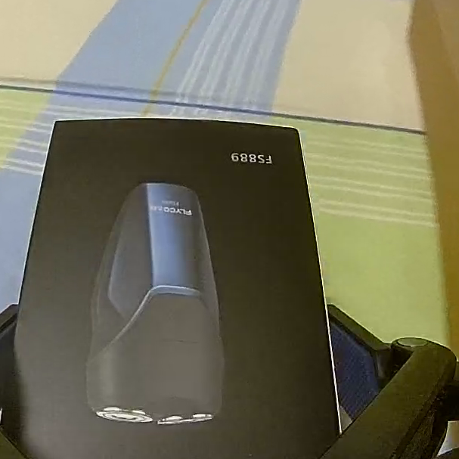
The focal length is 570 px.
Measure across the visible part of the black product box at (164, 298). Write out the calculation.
Real size ≈ 7.0 cm
Edge pixels: (20, 298), (323, 298)
Size in pixels = 323 - 20 = 303 px
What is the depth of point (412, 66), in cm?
37.3
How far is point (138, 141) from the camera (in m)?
0.157
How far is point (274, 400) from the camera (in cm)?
11.2
